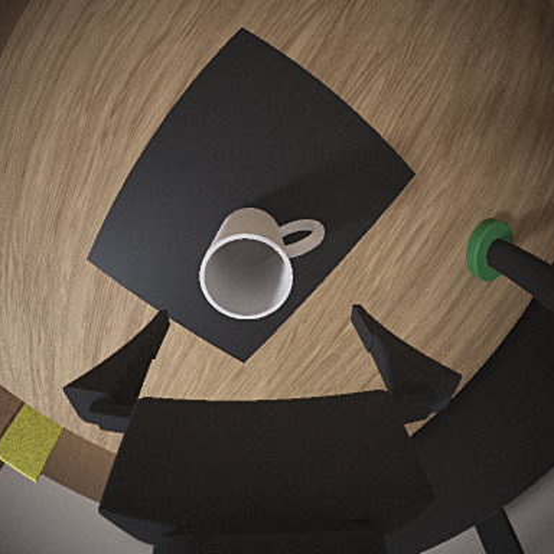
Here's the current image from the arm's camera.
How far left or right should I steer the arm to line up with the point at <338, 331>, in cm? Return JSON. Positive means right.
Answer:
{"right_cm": 10.3}
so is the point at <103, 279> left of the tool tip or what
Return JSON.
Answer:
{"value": true}
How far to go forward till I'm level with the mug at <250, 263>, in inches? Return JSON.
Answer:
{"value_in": 5.9}
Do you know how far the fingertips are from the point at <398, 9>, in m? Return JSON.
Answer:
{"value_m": 0.369}
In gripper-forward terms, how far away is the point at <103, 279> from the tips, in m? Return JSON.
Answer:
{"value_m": 0.155}
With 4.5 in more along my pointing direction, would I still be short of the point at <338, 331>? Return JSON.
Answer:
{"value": true}
